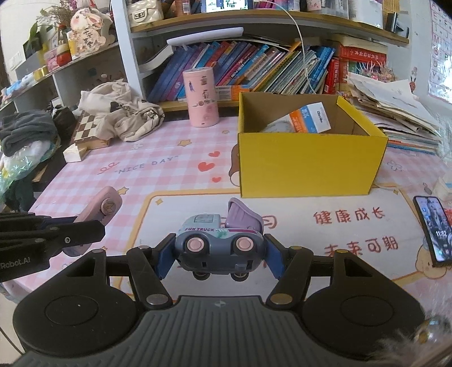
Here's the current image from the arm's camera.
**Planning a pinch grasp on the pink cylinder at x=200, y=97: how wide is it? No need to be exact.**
Around 8 centimetres across.

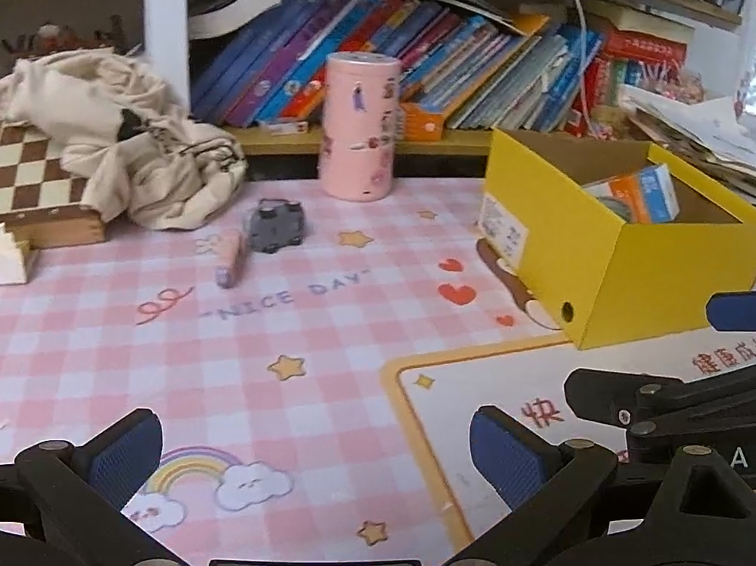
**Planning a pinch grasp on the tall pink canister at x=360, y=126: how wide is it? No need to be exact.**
Around 9 centimetres across.

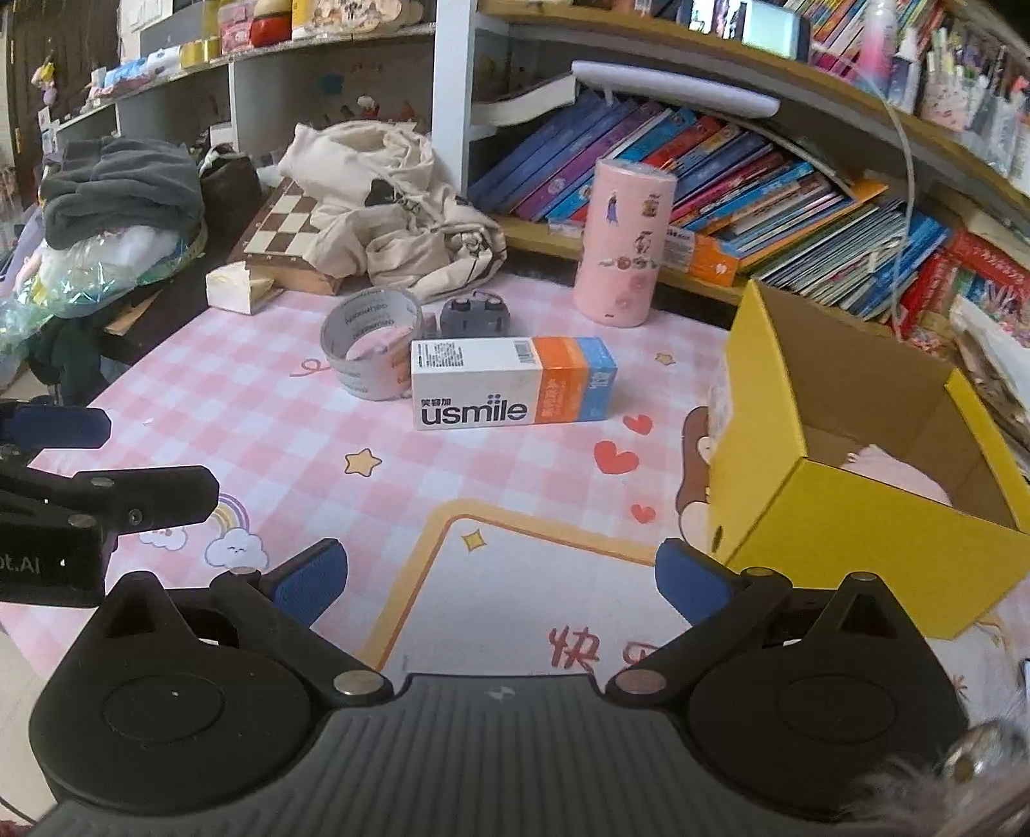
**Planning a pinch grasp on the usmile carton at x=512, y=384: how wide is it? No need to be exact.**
Around 6 centimetres across.

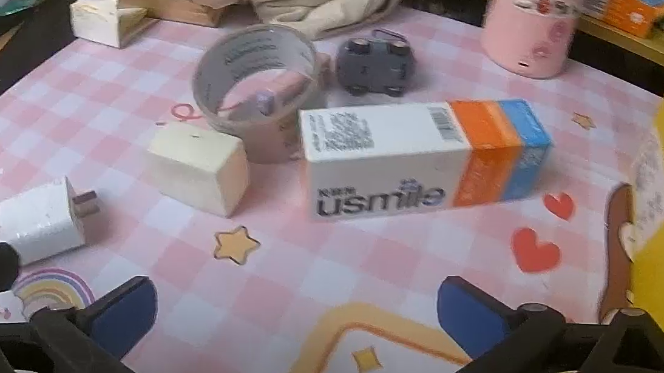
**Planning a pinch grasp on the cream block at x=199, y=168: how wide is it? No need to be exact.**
Around 6 centimetres across.

